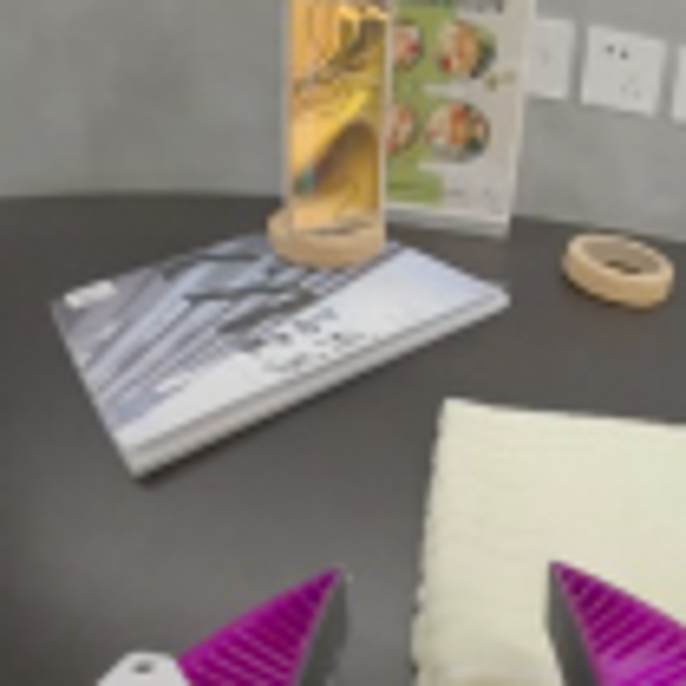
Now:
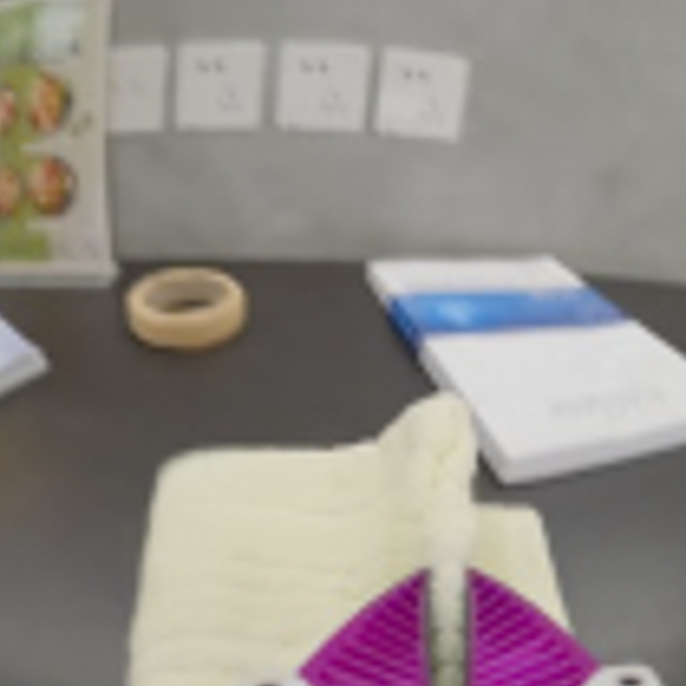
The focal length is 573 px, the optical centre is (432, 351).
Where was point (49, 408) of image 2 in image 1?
[539, 344]
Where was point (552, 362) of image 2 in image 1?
out of view
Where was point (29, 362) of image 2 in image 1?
[493, 298]
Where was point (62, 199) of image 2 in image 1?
[467, 145]
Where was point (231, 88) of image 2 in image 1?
[633, 76]
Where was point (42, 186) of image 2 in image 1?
[444, 129]
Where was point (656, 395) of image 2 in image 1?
out of view
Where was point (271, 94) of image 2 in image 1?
[667, 89]
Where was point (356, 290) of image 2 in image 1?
out of view
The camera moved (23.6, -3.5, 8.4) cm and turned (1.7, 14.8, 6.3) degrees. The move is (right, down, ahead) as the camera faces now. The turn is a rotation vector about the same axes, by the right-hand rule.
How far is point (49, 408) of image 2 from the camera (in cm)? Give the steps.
Same point in image 1: (539, 344)
Lens distortion: too large to triangulate
Depth ~ 33.1 cm
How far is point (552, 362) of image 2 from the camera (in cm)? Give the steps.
Same point in image 1: out of view, so can't triangulate
Depth ~ 43.2 cm
